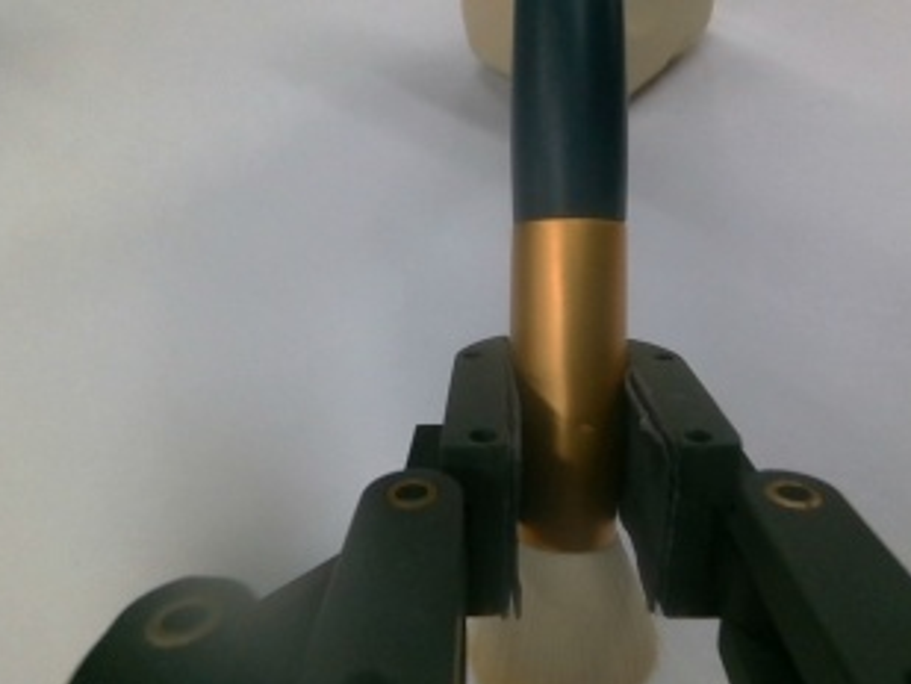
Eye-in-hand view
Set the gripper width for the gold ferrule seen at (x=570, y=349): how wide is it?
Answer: 1.2cm.
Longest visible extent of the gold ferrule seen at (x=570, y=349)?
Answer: 4.1cm.
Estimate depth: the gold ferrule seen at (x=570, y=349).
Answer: 7.5cm.
